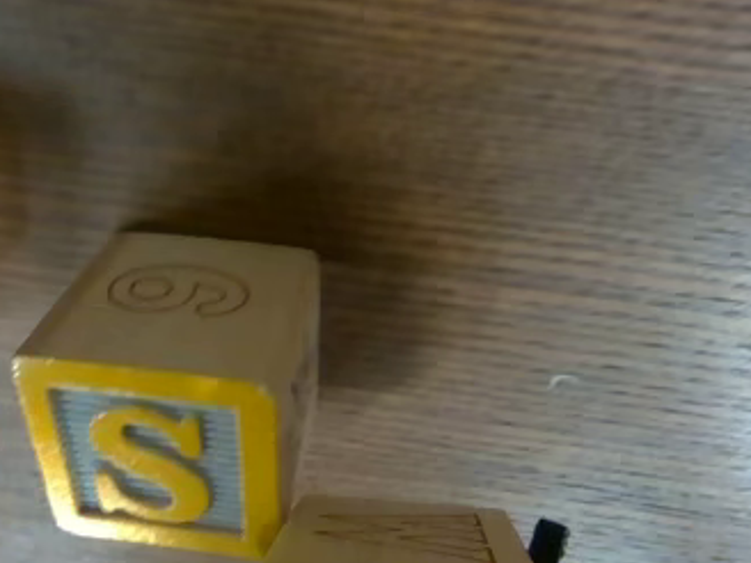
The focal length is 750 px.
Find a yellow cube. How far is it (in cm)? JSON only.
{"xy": [168, 358], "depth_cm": 8.3}
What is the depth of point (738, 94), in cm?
8.6
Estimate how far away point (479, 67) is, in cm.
8.8
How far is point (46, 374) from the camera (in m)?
0.083
